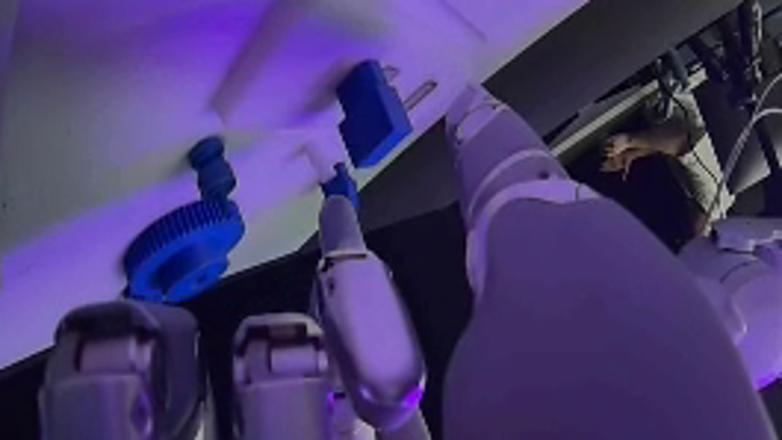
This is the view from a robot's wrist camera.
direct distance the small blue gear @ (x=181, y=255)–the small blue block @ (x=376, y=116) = 10.6 centimetres.
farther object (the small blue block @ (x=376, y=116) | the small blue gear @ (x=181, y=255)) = The small blue gear.
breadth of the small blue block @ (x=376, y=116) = 2.3 centimetres.
